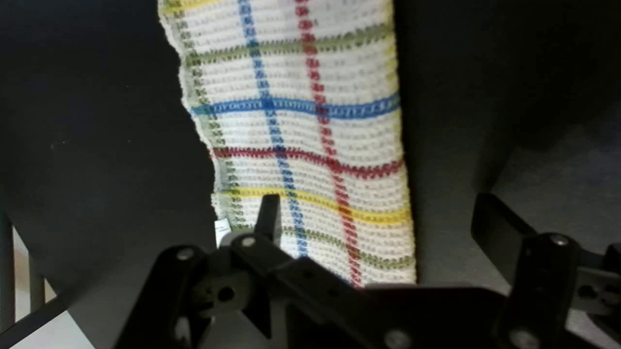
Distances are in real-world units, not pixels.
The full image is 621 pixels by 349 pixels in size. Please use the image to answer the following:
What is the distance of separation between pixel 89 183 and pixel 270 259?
324mm

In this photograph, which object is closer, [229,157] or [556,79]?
[556,79]

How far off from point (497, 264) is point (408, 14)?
4.21 inches

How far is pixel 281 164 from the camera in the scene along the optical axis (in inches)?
8.49

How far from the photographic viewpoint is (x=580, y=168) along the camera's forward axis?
0.462 ft

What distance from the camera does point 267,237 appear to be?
0.408 ft

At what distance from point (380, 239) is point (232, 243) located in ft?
0.336

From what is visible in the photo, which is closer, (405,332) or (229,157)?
(405,332)

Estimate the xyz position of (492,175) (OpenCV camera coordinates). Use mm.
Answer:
(80, 0, 159)

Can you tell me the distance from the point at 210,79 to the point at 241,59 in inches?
1.05

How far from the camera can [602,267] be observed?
111mm

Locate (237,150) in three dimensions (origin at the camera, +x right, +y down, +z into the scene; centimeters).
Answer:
(-4.8, -1.6, 22.7)

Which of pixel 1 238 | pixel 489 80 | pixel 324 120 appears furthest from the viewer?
pixel 1 238

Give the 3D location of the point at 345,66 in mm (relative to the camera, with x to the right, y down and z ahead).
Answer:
(14, -49, 159)

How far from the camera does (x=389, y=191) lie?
0.180 m

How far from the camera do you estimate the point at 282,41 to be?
0.567ft

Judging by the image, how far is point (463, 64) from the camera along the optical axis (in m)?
0.145

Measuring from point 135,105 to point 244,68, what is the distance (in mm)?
113

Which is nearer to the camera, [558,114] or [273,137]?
[558,114]

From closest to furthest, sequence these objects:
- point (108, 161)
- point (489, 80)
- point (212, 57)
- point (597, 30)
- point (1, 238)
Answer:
point (597, 30)
point (489, 80)
point (212, 57)
point (108, 161)
point (1, 238)

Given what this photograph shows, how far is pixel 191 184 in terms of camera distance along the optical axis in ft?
0.890

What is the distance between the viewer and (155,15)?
0.215 m
